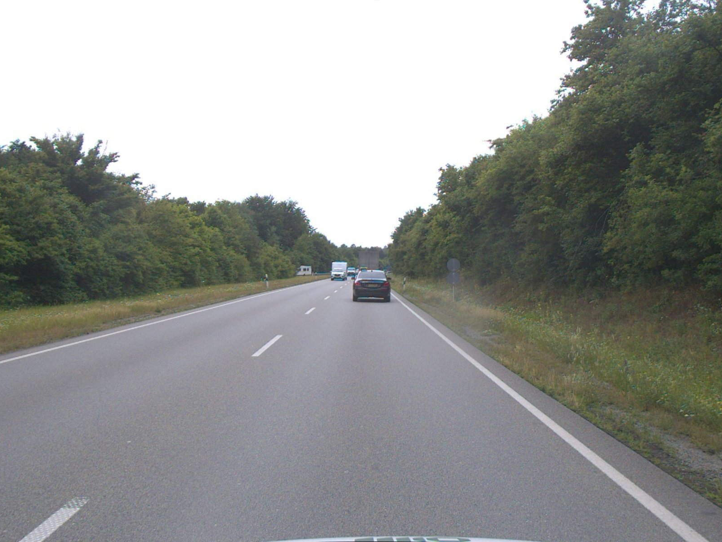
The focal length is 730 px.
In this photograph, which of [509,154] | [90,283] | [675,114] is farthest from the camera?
[90,283]

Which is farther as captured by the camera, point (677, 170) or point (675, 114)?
point (675, 114)

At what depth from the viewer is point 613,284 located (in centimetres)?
2219

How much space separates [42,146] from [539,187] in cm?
4112

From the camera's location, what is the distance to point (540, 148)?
90.8 ft

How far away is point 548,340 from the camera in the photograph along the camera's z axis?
13.6 metres

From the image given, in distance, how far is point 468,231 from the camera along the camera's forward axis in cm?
4795

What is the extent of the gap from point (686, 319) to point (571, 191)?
1145 centimetres

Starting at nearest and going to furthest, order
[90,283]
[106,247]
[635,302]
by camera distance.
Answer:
[635,302] < [90,283] < [106,247]

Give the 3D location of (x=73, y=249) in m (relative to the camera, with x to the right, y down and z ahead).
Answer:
(-15.45, -1.12, 39.50)

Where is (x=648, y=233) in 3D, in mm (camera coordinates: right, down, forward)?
(6742, -845, 16957)

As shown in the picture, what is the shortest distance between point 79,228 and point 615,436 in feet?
130

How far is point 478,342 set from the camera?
15756mm

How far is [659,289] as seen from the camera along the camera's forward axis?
18.9 meters

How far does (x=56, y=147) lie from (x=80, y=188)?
125 inches

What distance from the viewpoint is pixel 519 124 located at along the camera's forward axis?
110 ft

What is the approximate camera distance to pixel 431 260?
74.8 m

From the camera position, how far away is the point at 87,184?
5440cm

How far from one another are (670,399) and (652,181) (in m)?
10.5

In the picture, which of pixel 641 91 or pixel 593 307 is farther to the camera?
pixel 593 307

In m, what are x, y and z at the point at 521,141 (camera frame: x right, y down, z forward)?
(7.11, -5.46, 31.97)

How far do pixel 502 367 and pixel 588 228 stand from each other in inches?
492

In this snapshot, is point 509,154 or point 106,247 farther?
point 106,247
